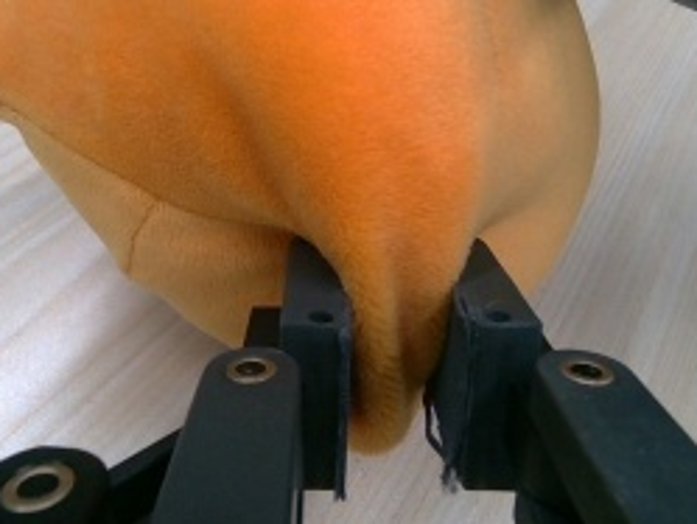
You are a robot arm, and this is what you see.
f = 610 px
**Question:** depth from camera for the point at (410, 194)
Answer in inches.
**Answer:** 3.2

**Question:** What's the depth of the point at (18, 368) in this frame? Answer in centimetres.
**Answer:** 14.7

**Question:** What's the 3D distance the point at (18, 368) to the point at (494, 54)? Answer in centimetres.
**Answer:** 13.1

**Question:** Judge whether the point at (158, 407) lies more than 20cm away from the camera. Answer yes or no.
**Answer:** No.

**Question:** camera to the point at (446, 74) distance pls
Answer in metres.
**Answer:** 0.078

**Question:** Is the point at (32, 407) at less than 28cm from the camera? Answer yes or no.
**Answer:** Yes.

